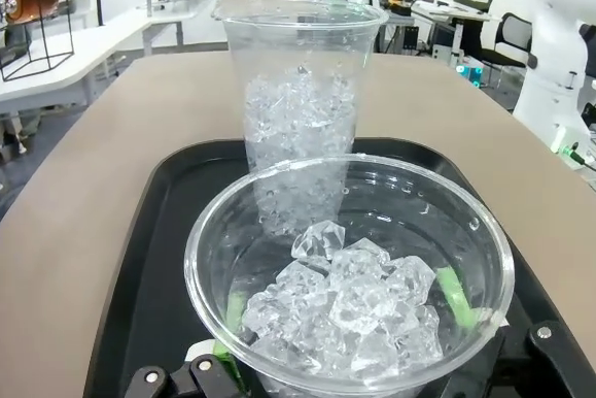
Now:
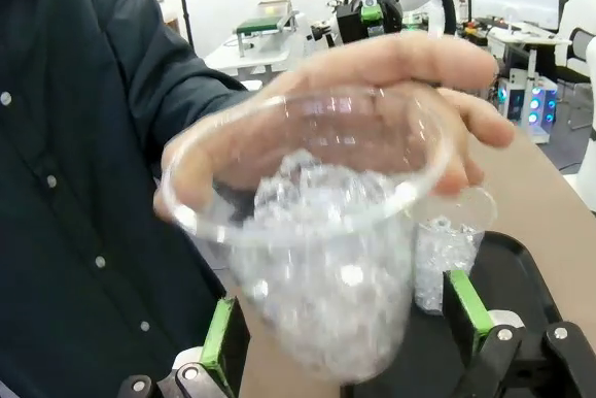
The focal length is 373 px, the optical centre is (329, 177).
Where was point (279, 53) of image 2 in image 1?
[189, 12]
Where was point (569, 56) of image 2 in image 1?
[498, 40]
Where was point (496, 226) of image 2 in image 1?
[404, 138]
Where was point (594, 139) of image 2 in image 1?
[533, 67]
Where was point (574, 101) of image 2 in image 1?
[501, 86]
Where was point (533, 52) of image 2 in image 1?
[459, 26]
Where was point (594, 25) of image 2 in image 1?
[526, 12]
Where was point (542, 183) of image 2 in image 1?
[469, 102]
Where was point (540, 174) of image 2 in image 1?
[466, 95]
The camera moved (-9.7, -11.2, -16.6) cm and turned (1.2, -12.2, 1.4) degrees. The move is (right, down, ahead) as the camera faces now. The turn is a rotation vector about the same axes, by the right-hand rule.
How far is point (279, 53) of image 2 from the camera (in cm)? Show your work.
In image 1: (189, 12)
Lens distortion: too large to triangulate
Estimated depth ≈ 221.5 cm
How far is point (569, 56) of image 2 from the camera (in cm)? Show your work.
In image 1: (498, 40)
Lens distortion: too large to triangulate
Estimated depth ≈ 274.3 cm
